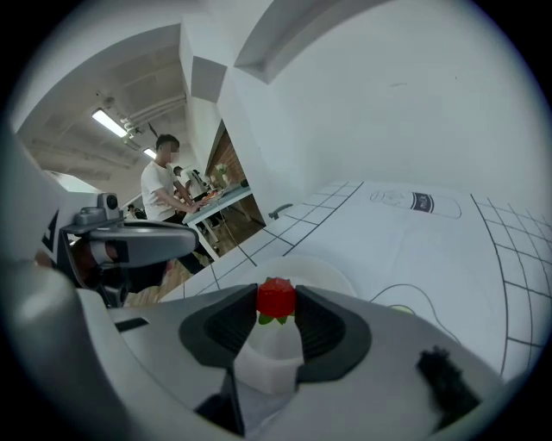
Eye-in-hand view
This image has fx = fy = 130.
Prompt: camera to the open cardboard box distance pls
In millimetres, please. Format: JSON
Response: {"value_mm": null}

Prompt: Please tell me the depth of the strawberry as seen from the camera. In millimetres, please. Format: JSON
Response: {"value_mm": 93}

